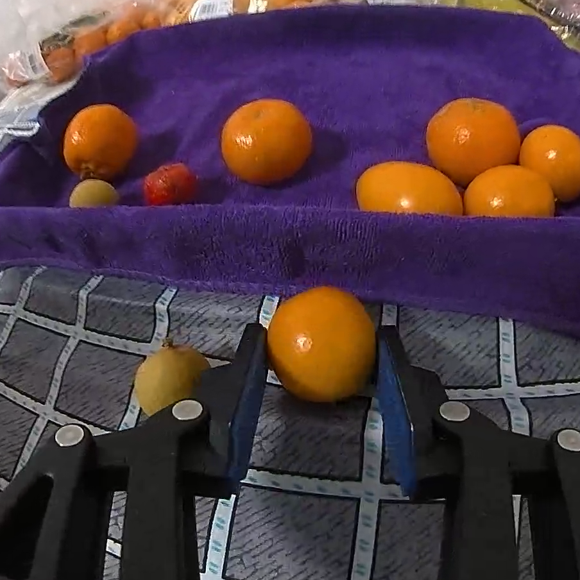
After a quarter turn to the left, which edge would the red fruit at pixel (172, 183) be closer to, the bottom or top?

Bottom.

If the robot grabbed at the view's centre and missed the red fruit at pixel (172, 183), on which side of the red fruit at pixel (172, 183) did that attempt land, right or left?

Right.

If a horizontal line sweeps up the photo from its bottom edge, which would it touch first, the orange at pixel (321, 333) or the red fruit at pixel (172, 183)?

The orange.

